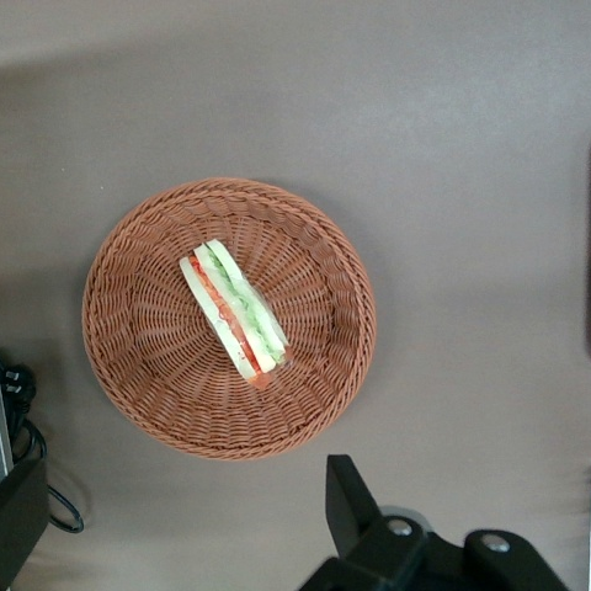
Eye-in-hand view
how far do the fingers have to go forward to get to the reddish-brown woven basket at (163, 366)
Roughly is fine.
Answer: around 36 cm
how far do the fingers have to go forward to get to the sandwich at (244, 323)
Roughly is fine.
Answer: around 26 cm
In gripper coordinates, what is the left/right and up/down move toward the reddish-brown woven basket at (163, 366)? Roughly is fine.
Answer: left 9 cm and down 8 cm
